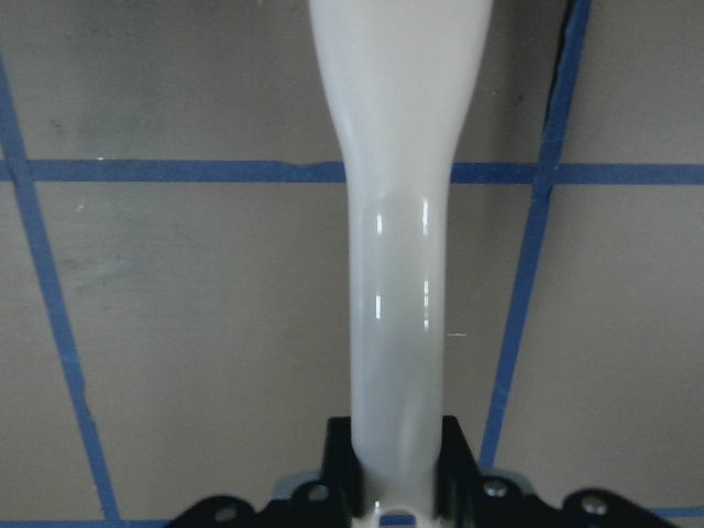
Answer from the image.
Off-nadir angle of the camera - 27°
